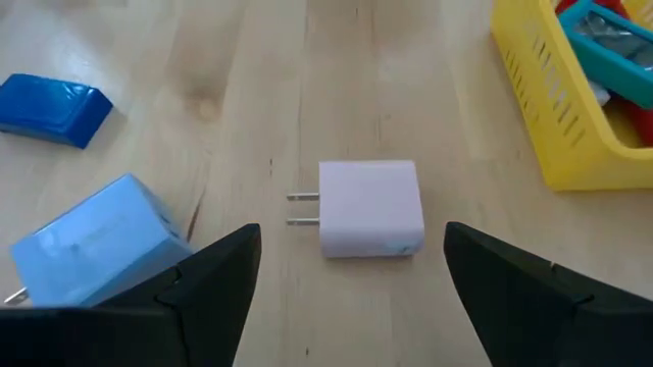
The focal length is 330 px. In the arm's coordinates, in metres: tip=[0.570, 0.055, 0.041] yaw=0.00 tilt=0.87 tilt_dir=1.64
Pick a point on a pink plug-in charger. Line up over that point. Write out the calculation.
Pink plug-in charger: at (369, 207)
Spot straight below the gripper: (355, 271)
Error right in the picture: about 0.006 m
Error up in the picture: about 0.019 m
Picture right, in the arm's axes = (cos(yaw), sin(yaw)) = (cos(0.00), sin(0.00)) = (1.000, 0.000)
Picture up, in the arm's axes = (-sin(yaw), cos(yaw)) = (0.000, 1.000)
Move = error right * picture right + error up * picture up = 0.006 * (1.000, 0.000) + 0.019 * (0.000, 1.000) = (0.006, 0.019) m
Goal = tip + move = (0.570, 0.055) + (0.006, 0.019) = (0.576, 0.074) m
Length of the move = sqrt(0.006^2 + 0.019^2) = 0.01992 m
Already lined up (within 0.02 m)? 0.01992 < 0.02, so yes
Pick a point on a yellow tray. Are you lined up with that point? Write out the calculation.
Yellow tray: at (556, 112)
Spot straight below the gripper: (355, 271)
Error right in the picture: about 0.093 m
Error up in the picture: about 0.062 m
Picture right, in the arm's axes = (cos(yaw), sin(yaw)) = (cos(0.00), sin(0.00)) = (1.000, 0.000)
Picture up, in the arm's axes = (-sin(yaw), cos(yaw)) = (0.000, 1.000)
Move = error right * picture right + error up * picture up = 0.093 * (1.000, 0.000) + 0.062 * (0.000, 1.000) = (0.093, 0.062) m
Goal = tip + move = (0.570, 0.055) + (0.093, 0.062) = (0.663, 0.117) m
Length of the move = sqrt(0.093^2 + 0.062^2) = 0.112 m
Lined up (within 0.02 m)? 0.112 >= 0.02, so no
